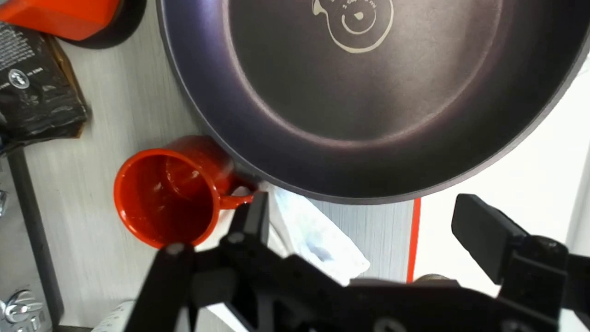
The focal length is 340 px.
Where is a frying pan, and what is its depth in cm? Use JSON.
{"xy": [367, 97], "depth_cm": 30.9}
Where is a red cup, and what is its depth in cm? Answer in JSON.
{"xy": [177, 181], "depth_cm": 35.9}
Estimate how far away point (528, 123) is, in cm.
24.9
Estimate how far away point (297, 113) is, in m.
0.320
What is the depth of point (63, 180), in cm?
38.0
